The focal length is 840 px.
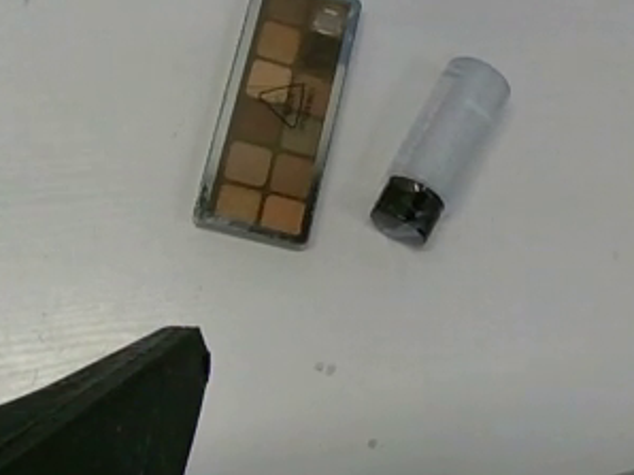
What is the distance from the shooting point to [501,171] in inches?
16.59

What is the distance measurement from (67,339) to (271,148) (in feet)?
0.399

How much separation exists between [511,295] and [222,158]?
15.4cm

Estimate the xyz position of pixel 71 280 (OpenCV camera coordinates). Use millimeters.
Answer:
(-103, 18, 376)

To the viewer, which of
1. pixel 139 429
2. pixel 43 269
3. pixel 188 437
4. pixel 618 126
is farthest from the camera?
pixel 618 126

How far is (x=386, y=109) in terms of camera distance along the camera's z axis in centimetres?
41.7

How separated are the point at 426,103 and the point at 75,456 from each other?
324 millimetres

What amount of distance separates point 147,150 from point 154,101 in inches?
0.92

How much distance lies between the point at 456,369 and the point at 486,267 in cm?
5.3

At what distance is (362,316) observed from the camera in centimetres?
39.4

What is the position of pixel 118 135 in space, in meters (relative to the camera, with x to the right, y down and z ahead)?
(-0.087, -0.045, 0.393)

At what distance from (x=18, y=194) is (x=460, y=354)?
20.9cm

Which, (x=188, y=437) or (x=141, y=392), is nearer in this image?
(x=141, y=392)

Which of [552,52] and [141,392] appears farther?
[552,52]

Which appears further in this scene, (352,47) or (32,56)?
(352,47)

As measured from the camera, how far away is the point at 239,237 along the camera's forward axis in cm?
39.2

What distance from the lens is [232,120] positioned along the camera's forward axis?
39.8cm

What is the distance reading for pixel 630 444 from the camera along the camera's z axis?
0.405m

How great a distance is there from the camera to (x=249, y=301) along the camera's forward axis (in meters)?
0.387

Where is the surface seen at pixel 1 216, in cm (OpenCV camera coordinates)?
(-13.1, -0.9, 37.7)

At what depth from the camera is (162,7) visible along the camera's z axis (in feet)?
1.340

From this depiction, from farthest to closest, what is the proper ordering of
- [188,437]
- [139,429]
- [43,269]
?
[43,269] > [188,437] > [139,429]

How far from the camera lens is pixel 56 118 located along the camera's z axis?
389 millimetres
